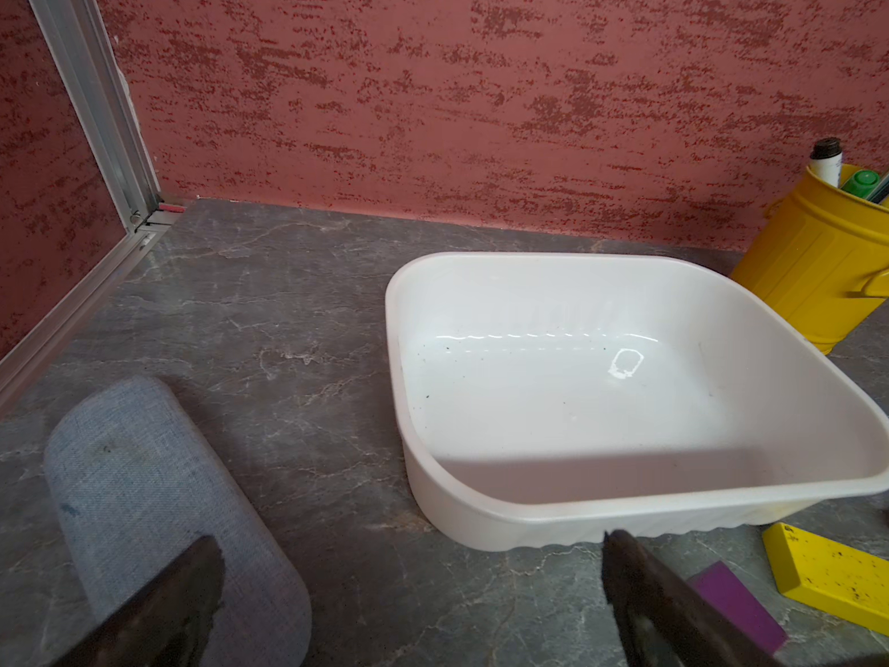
### Should the gripper be moved down or up in the picture so that it moves away from the wooden block at pixel x=833, y=577? Format: JSON
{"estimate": "up"}

### To end up at the white tub at pixel x=608, y=394, should the wooden block at pixel x=833, y=577 be nudged left or right? Format: JSON
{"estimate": "left"}

### Ignoring horizontal offset, is the white tub at pixel x=608, y=394 down or up from the wooden block at pixel x=833, y=577 in the frame? Format: JSON
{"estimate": "up"}

